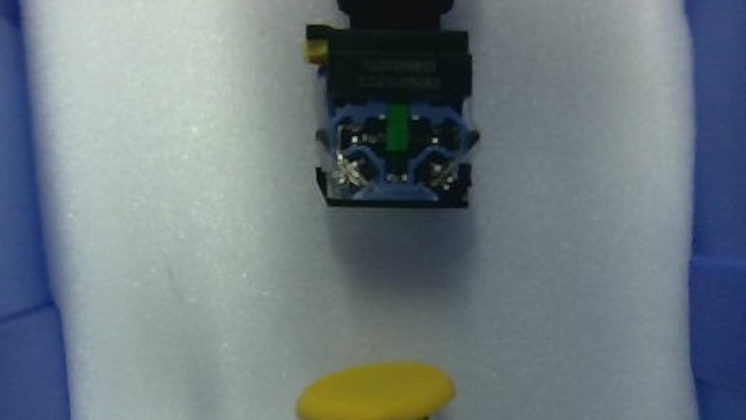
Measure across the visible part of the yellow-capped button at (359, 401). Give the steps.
Physical span: about 4.1 cm
Edge pixels: (296, 411), (452, 388)
Apparent span = sqrt((452 - 296)^2 + (411 - 388)^2) = 158 px
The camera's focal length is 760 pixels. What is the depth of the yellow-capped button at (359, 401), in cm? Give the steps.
Distance = focal length * physical span / apparent span = 760 * 4.1 / 158 = 19.7 cm
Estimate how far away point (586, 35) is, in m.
0.20
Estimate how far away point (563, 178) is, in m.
0.20
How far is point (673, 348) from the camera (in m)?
0.21
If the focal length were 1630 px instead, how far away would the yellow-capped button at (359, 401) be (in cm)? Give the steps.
Distance = focal length * physical span / apparent span = 1630 * 4.1 / 158 = 42.3 cm
